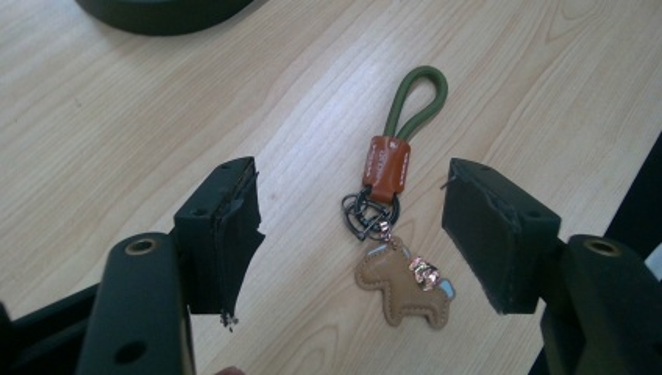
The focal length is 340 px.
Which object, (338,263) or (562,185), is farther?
(562,185)

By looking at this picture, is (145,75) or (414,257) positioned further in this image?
(145,75)

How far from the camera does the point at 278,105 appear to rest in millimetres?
224

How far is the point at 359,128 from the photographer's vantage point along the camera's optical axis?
0.732 ft

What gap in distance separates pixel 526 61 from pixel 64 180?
31.9 cm

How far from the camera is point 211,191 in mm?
85

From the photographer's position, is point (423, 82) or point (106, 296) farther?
point (423, 82)

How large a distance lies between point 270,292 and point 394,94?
151 mm

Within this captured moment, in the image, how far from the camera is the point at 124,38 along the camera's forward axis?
22.9cm

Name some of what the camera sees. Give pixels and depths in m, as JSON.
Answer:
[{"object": "keychain", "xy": [395, 211], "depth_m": 0.202}, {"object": "horse charm", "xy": [402, 285], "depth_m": 0.192}]

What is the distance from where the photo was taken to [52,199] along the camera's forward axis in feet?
0.645

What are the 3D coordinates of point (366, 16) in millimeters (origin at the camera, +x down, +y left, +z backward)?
(-126, -26, -247)

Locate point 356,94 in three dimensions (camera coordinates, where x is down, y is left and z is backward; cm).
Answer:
(-6.3, -1.7, -23.0)

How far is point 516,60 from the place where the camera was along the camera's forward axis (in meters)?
0.247

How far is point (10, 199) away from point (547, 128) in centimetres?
34.1

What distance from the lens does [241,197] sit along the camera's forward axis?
0.091m

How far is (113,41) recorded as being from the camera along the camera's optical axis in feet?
0.748

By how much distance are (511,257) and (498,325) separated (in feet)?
0.472
